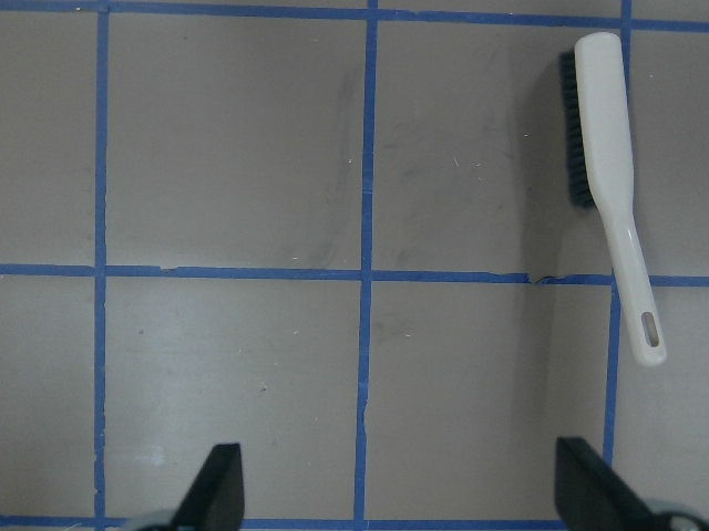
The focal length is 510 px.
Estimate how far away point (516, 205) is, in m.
0.482
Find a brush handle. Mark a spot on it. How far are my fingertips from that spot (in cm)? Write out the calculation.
Where the fingertips would meet: at (395, 452), depth: about 16.0 cm
Brush handle: at (640, 318), depth: about 40.4 cm
Forward = object depth - fingertip depth = 40.4 - 16.0 = 24.4 cm
Right of the fingertips: about 21.2 cm
Down from the fingertips: about -1.8 cm
Distance = sqrt(forward^2 + right^2 + down^2) = sqrt(24.4^2 + 21.2^2 + (-1.8)^2) = 32.4 cm
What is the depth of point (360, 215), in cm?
47.8
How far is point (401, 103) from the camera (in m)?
0.473
